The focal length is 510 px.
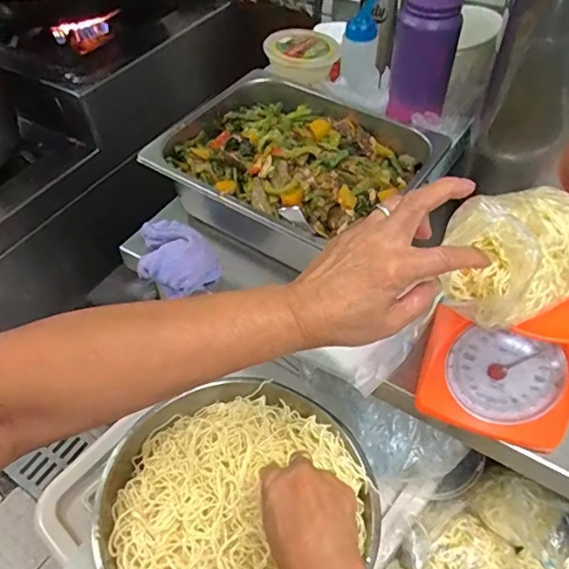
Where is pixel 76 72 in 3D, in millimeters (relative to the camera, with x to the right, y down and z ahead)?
(-366, -372, 899)

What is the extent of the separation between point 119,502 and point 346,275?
14.40 inches

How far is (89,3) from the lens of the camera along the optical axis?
928mm

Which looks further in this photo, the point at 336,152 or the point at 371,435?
the point at 336,152

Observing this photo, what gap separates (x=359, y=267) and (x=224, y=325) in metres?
0.100

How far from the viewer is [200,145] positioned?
715 millimetres

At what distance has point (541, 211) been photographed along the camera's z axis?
16.08 inches

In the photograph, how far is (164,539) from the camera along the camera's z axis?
19.85 inches

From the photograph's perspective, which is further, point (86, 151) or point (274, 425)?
point (86, 151)

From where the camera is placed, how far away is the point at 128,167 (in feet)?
3.146

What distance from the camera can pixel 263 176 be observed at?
0.650m

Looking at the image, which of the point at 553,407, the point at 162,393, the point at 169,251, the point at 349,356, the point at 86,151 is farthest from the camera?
the point at 86,151

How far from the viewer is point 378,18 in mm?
817

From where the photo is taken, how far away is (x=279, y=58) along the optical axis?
77.1 centimetres

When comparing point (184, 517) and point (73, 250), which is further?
point (73, 250)

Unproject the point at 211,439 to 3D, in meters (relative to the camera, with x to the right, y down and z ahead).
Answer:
(-0.081, 0.173, 0.571)

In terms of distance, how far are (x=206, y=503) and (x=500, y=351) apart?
0.329 m

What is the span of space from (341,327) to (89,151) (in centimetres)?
73.6

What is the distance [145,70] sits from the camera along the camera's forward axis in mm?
951

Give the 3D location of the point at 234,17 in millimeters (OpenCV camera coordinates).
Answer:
(-103, -547, 1050)

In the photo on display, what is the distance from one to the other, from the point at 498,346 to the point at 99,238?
75.3 centimetres

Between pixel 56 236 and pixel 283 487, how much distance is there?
2.245ft

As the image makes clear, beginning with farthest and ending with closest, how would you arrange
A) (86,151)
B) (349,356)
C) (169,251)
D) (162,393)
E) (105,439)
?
(86,151)
(105,439)
(169,251)
(349,356)
(162,393)
